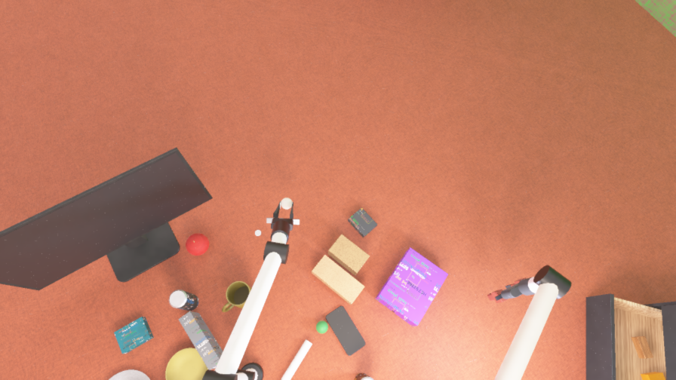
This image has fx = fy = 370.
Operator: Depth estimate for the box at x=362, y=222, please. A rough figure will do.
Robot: The depth at the box at x=362, y=222 is 1336 mm.
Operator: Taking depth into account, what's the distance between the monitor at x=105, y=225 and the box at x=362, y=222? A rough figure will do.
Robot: The monitor at x=105, y=225 and the box at x=362, y=222 sit about 804 mm from each other.
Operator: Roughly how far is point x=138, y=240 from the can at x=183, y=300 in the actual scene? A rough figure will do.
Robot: Point x=138, y=240 and the can at x=183, y=300 sit about 300 mm from each other.
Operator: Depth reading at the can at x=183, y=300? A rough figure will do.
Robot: The can at x=183, y=300 appears at a camera distance of 1098 mm.
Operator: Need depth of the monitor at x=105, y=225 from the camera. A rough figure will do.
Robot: The monitor at x=105, y=225 lies at roughly 1038 mm from the camera.
